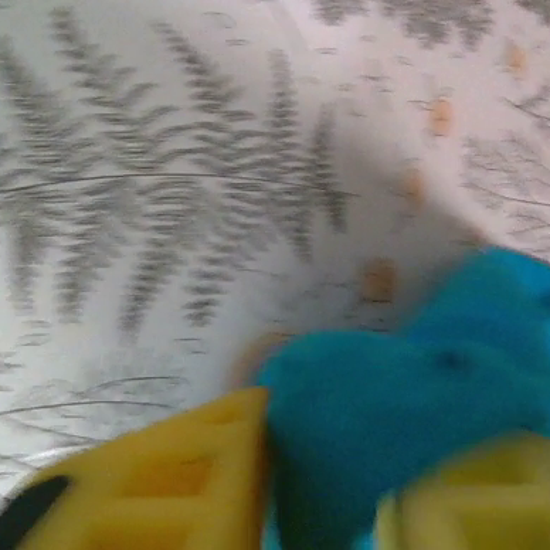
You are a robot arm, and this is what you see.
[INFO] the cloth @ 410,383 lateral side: right
